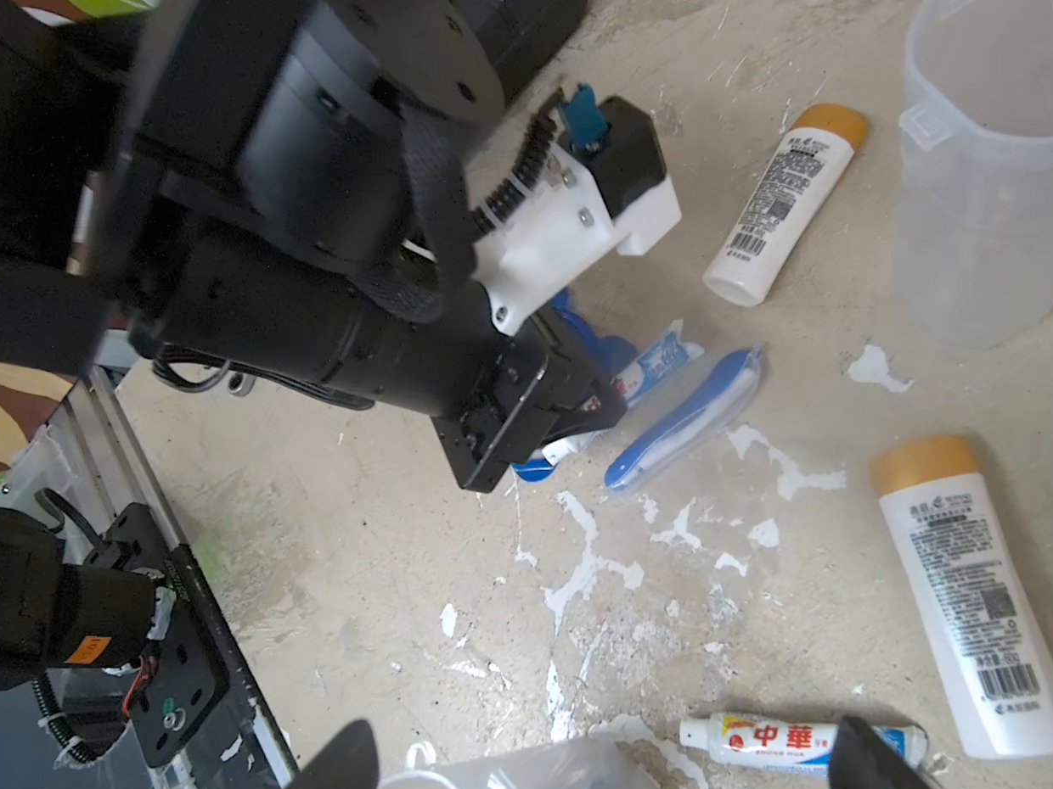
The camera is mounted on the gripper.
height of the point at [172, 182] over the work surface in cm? 23.9
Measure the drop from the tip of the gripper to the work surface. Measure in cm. 20.2
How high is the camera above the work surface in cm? 30.2
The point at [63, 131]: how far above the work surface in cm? 24.9
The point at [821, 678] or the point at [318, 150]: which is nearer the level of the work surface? point at [821, 678]
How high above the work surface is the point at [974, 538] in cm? 2.5
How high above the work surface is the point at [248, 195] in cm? 22.6
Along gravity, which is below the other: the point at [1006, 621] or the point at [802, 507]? point at [802, 507]
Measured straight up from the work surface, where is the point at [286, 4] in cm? 24.9
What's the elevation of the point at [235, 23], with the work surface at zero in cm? 25.2
